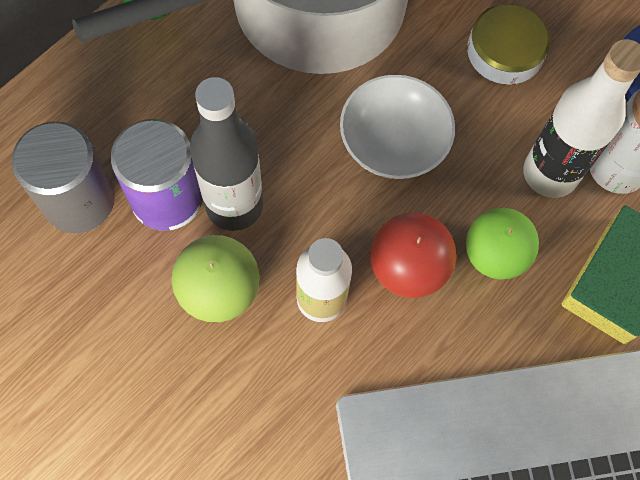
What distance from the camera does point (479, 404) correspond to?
33.11 inches

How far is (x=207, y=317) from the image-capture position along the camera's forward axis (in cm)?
82.7

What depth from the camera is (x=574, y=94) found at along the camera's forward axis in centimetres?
78.8

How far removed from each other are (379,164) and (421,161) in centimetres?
4.4

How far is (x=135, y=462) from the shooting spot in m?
0.827

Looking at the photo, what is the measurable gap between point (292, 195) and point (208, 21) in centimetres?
22.9

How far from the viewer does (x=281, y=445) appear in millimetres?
836

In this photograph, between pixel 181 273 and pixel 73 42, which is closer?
pixel 181 273

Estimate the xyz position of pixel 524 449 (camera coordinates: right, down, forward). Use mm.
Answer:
(191, 195, 828)

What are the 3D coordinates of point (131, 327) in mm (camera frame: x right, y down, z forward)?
(-185, 86, 870)

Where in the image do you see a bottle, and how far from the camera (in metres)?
[226,158], 0.760 metres

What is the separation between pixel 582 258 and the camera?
90.5cm

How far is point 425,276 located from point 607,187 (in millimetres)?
238

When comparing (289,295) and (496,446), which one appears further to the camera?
(289,295)

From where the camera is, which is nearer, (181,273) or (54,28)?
(181,273)

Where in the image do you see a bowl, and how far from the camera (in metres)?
(397,126), 0.946 metres

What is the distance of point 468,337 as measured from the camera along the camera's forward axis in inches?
34.44

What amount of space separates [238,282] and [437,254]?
7.34 inches

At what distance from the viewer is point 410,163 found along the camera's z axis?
0.930 metres
